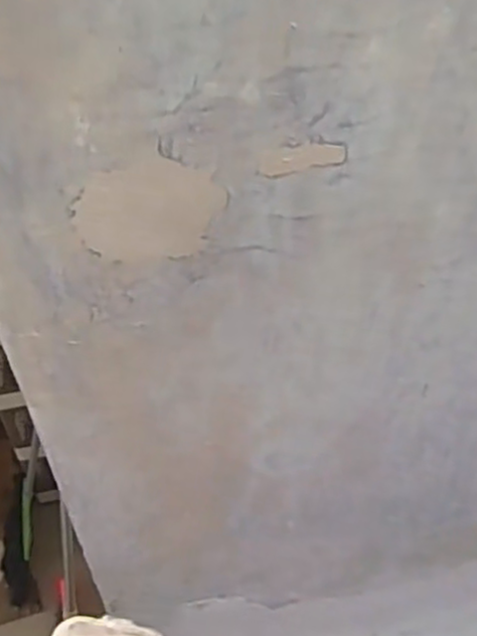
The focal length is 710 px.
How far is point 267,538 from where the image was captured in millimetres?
745

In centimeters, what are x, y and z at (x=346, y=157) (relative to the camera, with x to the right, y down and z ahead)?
(6.4, -9.5, 44.6)

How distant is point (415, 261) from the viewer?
1.684 feet

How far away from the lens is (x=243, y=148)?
16.76 inches

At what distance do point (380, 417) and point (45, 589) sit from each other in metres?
1.477

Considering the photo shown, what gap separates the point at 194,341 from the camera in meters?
0.517

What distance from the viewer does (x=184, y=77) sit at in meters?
0.389

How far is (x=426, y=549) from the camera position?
0.832 metres

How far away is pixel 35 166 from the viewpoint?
402mm

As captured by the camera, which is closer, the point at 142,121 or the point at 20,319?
the point at 142,121

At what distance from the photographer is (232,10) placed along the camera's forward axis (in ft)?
1.222

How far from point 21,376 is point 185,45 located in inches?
10.00

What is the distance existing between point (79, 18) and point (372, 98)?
0.167m

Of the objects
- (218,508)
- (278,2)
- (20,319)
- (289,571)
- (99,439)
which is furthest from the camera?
(289,571)

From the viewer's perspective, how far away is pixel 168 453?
59.9 centimetres

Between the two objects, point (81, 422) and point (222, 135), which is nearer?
point (222, 135)

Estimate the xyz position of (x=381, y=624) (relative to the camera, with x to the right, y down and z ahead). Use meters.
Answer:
(0.197, 0.422, 0.955)

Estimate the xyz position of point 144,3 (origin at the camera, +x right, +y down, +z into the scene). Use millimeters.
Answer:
(-46, -150, 361)

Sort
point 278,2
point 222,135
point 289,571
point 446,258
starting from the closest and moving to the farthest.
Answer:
point 278,2 → point 222,135 → point 446,258 → point 289,571

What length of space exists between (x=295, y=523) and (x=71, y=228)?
0.438m

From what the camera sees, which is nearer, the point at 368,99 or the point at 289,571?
the point at 368,99

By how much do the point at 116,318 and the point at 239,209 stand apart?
11.4 cm

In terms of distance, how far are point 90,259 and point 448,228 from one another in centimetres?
24.0
